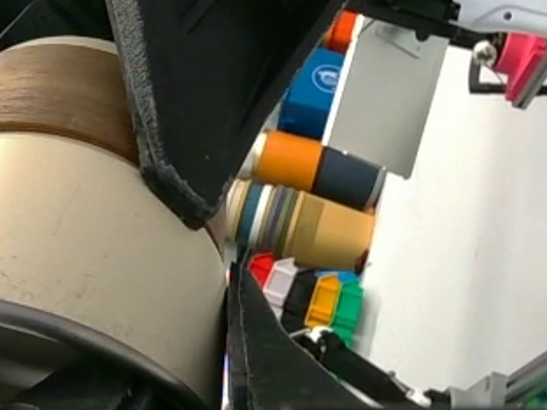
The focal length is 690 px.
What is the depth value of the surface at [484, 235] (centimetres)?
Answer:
252.7 cm.
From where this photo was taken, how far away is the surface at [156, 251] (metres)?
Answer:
0.106 m.
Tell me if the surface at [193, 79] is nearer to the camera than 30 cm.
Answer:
Yes.
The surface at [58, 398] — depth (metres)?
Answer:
0.078 m.
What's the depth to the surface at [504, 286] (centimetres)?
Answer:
236.6 cm.
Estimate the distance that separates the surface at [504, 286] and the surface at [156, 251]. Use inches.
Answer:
94.8 in.
